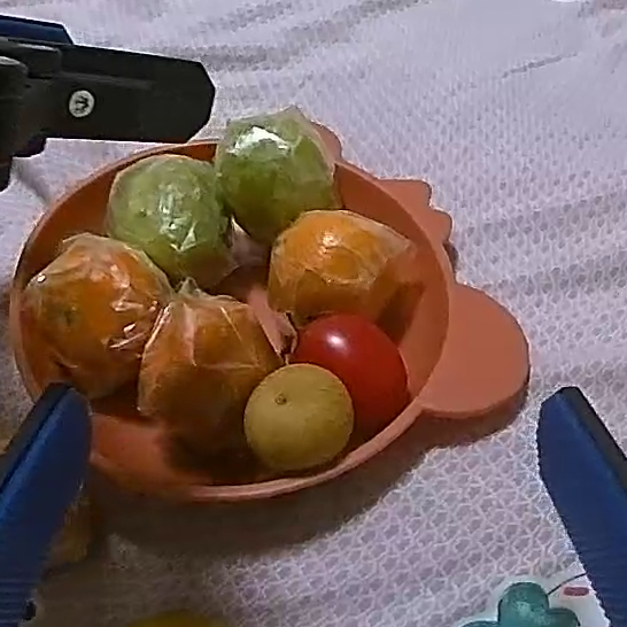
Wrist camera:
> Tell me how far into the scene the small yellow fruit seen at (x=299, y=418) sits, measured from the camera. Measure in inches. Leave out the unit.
6.2
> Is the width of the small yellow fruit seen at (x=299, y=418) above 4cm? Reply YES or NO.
NO.
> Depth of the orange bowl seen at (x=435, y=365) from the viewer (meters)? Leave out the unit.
0.181
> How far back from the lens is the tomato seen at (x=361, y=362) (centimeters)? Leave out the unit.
17.1
